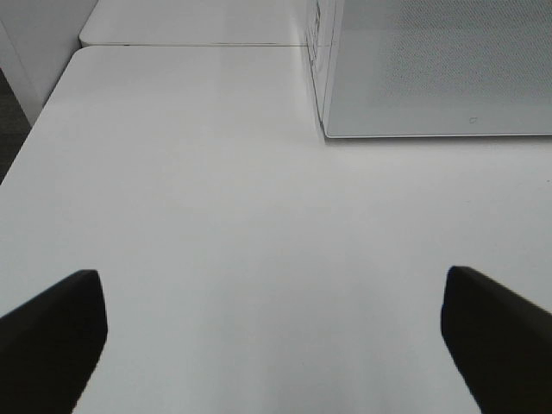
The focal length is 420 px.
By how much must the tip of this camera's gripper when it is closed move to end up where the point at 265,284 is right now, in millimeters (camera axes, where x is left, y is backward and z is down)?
(8, -274, 57)

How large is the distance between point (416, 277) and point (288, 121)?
0.256 meters

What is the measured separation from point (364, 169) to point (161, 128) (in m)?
0.259

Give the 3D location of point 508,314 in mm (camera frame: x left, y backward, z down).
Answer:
(-50, -92, 27)

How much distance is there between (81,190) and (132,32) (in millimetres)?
347

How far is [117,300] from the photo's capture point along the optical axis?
0.385m

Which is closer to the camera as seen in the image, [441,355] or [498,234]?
[441,355]

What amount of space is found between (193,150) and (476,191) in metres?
0.327

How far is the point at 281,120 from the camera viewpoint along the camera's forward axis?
0.554m

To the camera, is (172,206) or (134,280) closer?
(134,280)

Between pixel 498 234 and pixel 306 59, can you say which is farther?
pixel 306 59

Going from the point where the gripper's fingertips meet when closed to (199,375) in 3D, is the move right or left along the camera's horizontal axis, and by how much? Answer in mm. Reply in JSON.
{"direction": "left", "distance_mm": 59}

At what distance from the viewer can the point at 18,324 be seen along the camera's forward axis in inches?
3.41

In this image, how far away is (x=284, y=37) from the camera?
0.693 meters

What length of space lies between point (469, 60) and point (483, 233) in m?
0.176

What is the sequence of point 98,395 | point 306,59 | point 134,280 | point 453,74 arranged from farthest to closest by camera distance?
point 306,59
point 453,74
point 134,280
point 98,395

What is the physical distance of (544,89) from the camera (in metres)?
0.465

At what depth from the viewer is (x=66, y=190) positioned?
47.6 cm

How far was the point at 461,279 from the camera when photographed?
4.37 inches

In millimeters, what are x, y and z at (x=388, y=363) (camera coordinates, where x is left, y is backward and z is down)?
(-92, -346, 141)

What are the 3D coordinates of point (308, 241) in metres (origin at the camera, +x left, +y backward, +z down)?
(-0.034, -0.427, 0.054)

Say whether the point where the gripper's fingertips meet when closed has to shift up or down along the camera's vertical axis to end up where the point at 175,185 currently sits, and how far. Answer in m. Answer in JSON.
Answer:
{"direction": "up", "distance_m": 0.035}

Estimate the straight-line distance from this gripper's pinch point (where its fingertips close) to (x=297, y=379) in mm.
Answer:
248

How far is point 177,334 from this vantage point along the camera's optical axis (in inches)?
14.31

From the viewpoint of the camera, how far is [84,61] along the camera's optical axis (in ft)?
2.132

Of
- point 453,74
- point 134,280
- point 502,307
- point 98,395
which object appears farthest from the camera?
point 453,74
